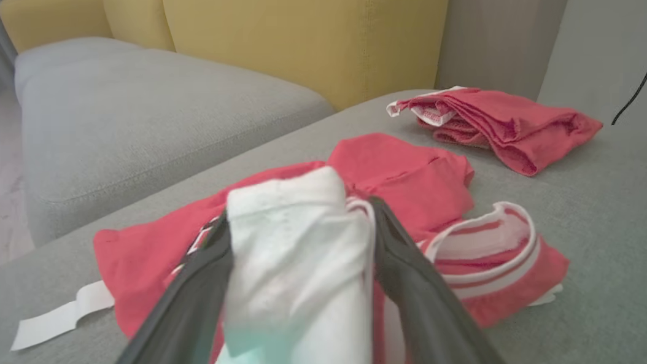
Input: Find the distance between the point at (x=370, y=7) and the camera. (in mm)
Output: 560
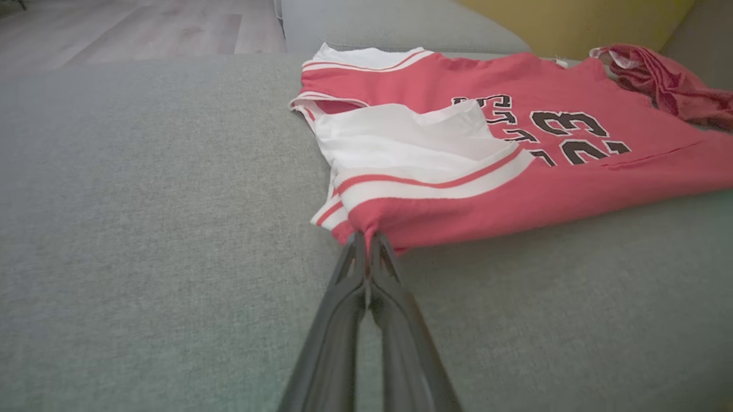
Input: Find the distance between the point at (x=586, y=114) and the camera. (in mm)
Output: 280
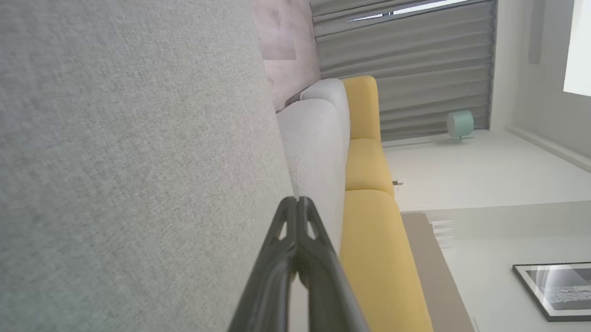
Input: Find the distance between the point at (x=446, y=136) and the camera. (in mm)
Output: 3365
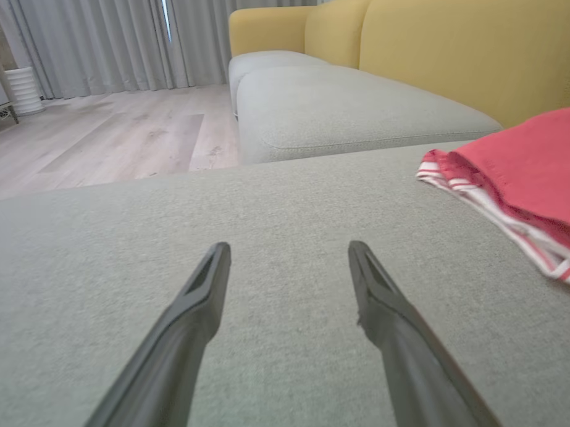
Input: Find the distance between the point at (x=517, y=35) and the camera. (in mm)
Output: 636
